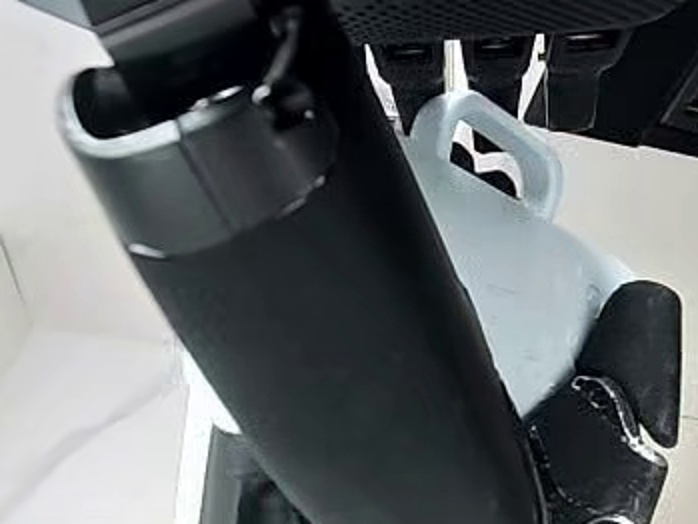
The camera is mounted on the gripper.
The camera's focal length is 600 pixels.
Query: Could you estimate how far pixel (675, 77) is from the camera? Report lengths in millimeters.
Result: 405
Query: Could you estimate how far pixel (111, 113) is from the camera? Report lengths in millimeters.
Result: 63
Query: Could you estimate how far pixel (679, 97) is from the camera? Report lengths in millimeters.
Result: 416
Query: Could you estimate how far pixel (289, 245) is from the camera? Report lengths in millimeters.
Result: 68
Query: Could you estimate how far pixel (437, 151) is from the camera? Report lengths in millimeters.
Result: 140
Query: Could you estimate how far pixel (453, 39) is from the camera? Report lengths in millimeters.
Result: 86
